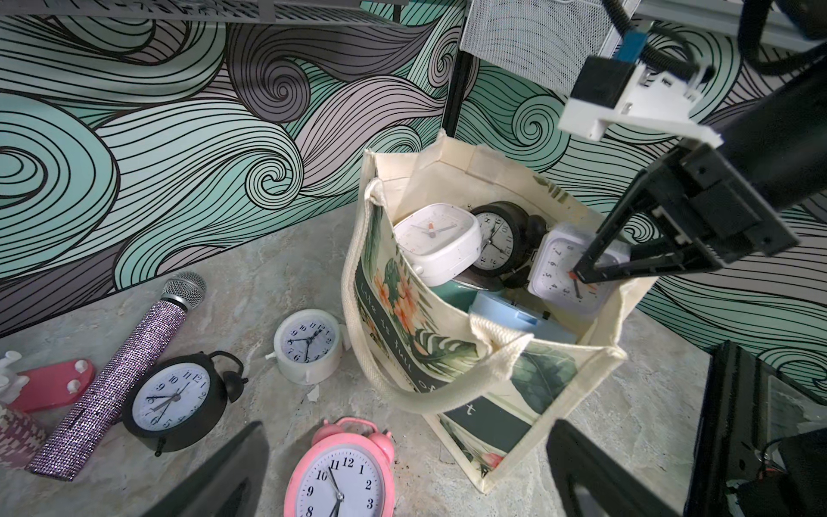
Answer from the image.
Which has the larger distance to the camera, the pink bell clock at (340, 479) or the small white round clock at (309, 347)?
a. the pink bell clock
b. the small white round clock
b.
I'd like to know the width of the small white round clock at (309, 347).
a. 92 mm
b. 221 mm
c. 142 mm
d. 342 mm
a.
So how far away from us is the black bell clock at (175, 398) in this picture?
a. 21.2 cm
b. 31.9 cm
b.
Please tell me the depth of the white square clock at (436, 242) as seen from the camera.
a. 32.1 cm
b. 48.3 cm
a.
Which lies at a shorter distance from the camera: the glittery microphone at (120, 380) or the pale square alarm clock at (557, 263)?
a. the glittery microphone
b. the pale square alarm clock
b.
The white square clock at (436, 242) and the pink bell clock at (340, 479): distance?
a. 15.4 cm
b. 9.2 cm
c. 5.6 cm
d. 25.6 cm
d.
